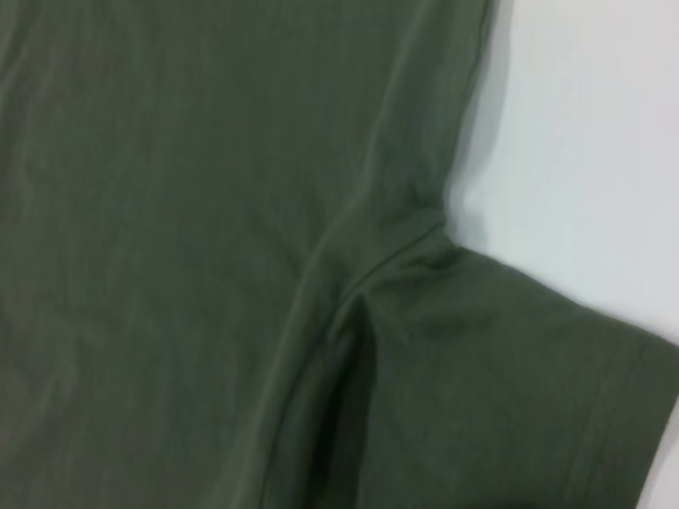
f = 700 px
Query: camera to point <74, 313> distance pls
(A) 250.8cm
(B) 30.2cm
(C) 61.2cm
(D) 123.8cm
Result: (B)
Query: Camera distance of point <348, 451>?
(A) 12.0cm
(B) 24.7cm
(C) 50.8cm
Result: (B)
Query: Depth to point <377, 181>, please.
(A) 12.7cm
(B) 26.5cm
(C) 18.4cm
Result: (B)
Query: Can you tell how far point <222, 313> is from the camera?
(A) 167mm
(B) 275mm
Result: (B)
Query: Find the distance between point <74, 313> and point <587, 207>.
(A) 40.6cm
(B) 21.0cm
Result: (B)
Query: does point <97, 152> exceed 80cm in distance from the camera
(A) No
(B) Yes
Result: (A)
